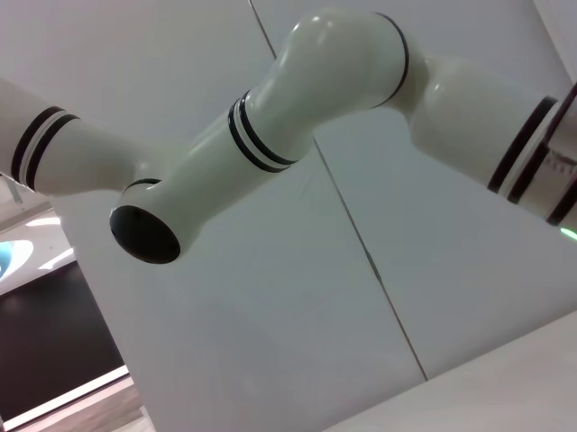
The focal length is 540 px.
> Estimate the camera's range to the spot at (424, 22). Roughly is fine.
The depth is 83 cm.
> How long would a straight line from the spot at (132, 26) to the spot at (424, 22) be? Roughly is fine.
About 44 cm, straight-line.
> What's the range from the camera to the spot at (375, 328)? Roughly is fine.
Estimated at 84 cm.
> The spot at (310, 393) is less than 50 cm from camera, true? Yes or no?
No
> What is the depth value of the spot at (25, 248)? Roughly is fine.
360 cm.
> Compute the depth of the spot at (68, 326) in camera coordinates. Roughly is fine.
412 cm, roughly.
